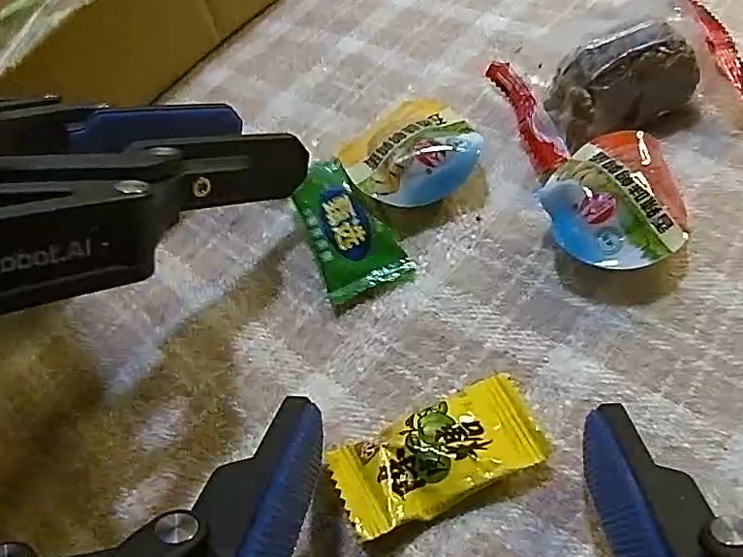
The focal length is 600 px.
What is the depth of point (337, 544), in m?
0.124
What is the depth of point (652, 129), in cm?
18.2
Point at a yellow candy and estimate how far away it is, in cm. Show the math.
Position in the image: (439, 457)
Endpoints: (342, 503), (533, 416)
Apparent size = sqrt((533 - 342)^2 + (503 - 416)^2) = 210 px
Physical size ≈ 4.7 cm
Depth = focal length * physical size / apparent size = 600 * 4.7 / 210 = 13.4 cm
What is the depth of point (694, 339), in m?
0.140
